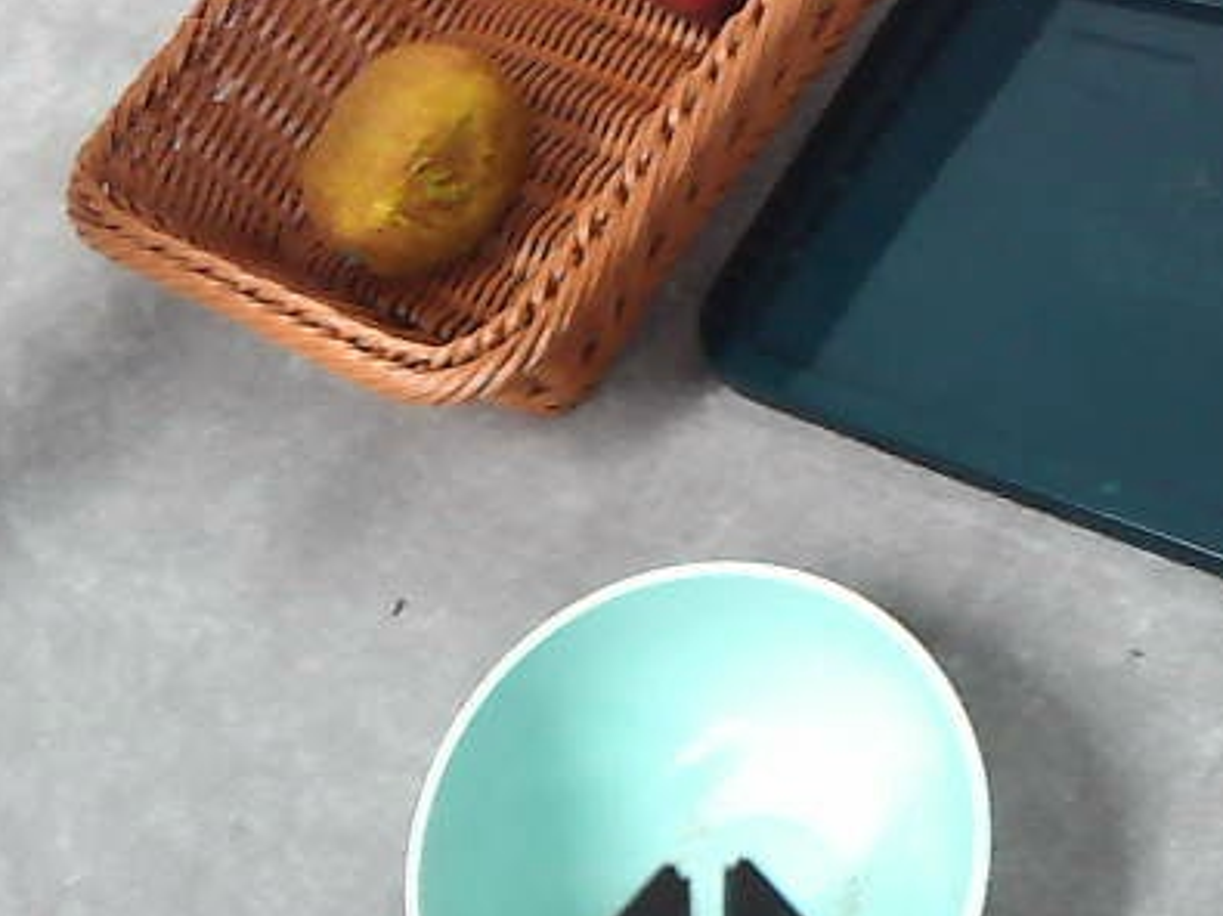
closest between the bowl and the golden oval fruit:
the bowl
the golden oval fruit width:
5.6cm
